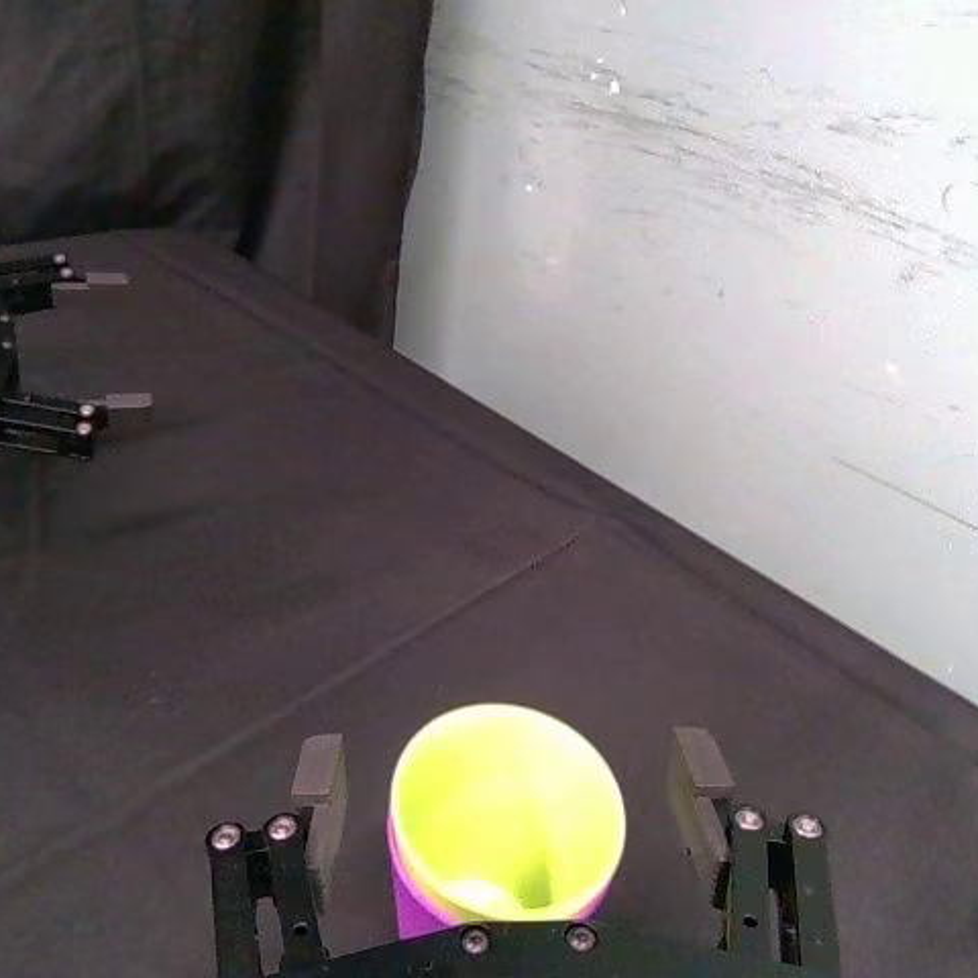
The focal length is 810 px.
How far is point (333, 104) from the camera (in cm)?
78.6
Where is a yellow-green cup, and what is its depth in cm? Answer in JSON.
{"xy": [504, 803], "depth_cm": 24.2}
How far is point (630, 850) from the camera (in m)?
0.309
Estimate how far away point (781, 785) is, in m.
0.340
